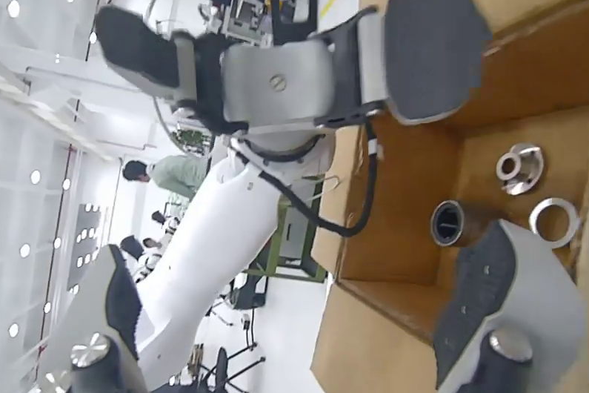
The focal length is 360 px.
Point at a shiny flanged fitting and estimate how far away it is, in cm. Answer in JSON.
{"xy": [518, 167], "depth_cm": 37.1}
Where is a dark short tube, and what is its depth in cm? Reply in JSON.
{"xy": [449, 222], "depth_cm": 42.1}
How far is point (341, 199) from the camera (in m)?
0.482
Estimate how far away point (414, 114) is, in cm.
15.1
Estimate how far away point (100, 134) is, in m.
6.242
